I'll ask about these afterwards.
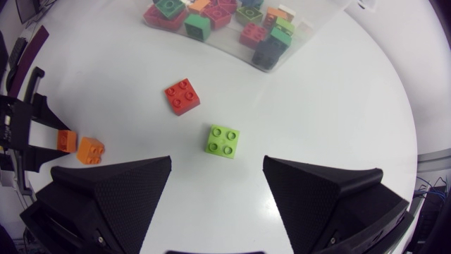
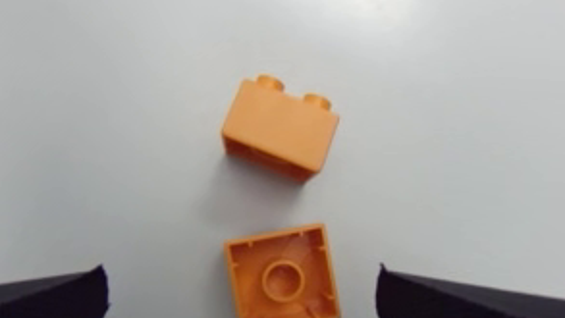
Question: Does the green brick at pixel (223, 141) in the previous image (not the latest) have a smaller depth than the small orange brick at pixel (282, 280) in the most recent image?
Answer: no

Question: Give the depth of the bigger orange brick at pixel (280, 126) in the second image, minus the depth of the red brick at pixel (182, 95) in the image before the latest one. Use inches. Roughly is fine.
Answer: -2 inches

